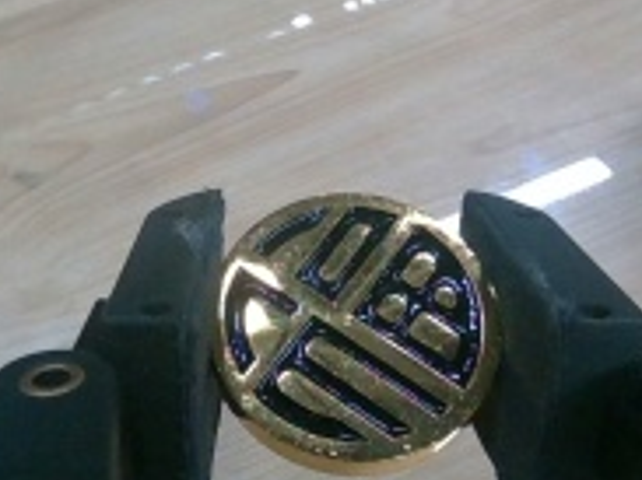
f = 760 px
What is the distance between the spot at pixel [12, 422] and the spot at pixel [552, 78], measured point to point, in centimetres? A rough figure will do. roughly 23 centimetres
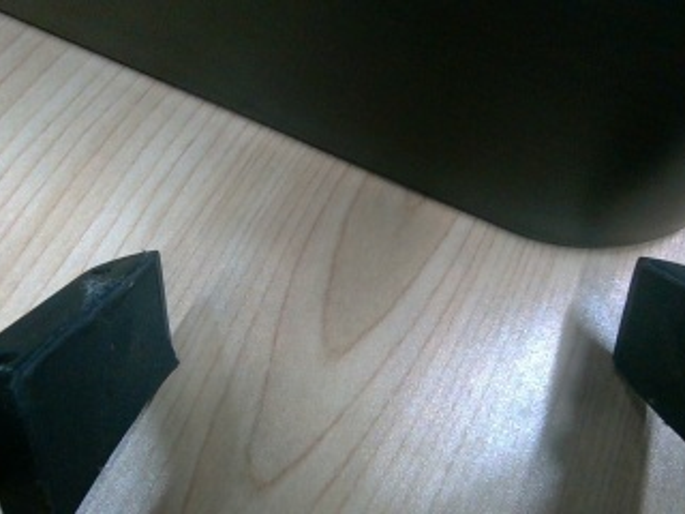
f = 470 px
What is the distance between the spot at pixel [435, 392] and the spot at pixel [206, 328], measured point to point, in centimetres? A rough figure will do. roughly 5 centimetres
